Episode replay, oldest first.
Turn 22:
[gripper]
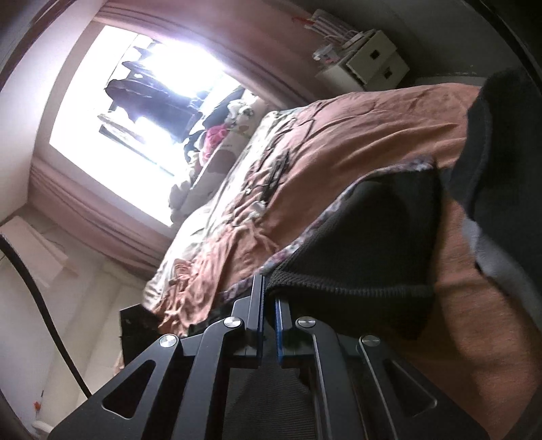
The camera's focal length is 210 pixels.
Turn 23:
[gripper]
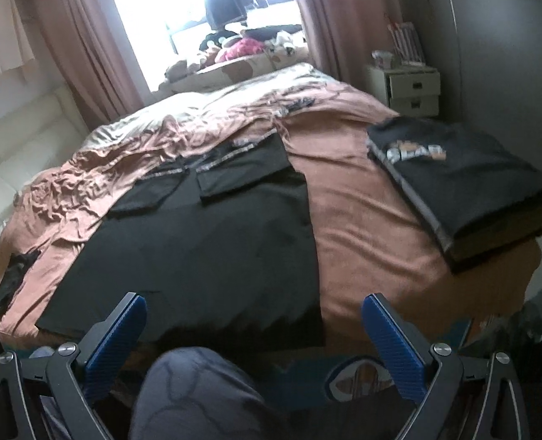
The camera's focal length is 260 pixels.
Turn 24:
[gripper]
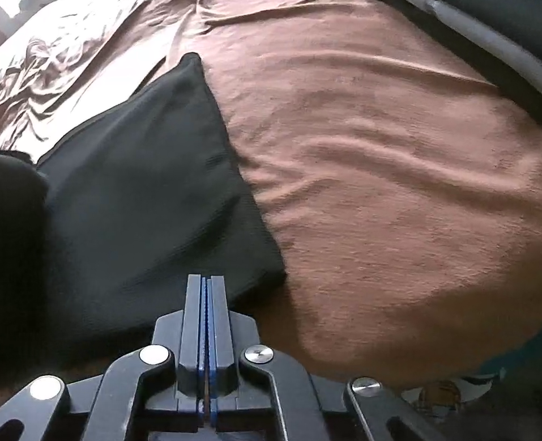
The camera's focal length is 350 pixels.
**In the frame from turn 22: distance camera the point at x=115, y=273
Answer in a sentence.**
The z-distance from the camera to the point at x=115, y=273 is 5.0 feet.

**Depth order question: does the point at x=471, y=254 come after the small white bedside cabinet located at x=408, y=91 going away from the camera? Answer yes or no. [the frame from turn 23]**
no

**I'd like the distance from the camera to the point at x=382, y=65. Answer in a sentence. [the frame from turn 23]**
The camera's distance to the point at x=382, y=65 comes out to 4.5 feet.

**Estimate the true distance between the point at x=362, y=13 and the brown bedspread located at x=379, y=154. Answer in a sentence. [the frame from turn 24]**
The distance of the point at x=362, y=13 from the brown bedspread located at x=379, y=154 is about 0.6 feet.

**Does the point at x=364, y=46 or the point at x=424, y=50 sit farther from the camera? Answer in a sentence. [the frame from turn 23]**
Of the two, the point at x=364, y=46 and the point at x=424, y=50, the farther is the point at x=364, y=46.

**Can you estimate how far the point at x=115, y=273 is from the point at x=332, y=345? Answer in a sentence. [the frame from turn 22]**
Taking depth into account, the point at x=332, y=345 and the point at x=115, y=273 are 6.7 feet apart.

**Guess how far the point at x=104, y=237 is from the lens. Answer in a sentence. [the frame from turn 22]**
The distance between the lens and the point at x=104, y=237 is 4.5 feet.

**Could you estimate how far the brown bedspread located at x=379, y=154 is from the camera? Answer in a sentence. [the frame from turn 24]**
The brown bedspread located at x=379, y=154 is at a depth of 0.7 feet.

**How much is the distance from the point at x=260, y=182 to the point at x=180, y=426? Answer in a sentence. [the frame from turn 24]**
Going straight from the point at x=260, y=182 to the point at x=180, y=426 covers 0.6 feet.

